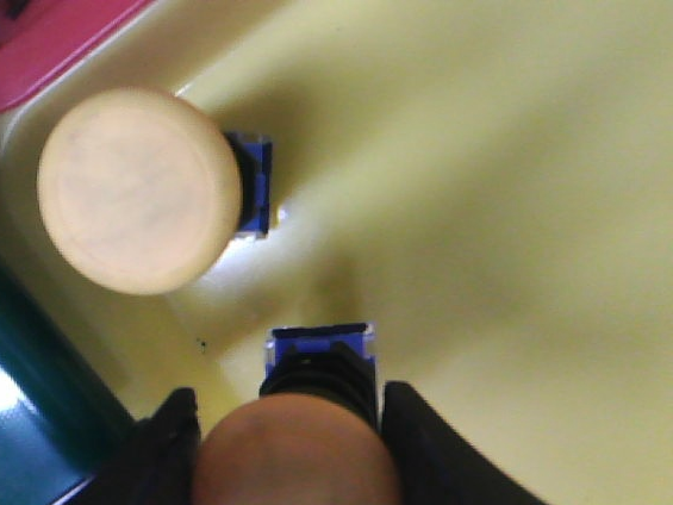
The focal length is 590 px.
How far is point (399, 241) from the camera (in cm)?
18.7
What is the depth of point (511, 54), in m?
0.175
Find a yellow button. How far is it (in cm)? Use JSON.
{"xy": [139, 185], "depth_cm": 11.2}
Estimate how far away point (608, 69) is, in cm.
17.3
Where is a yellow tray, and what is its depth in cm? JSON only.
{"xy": [473, 175], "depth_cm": 18.2}
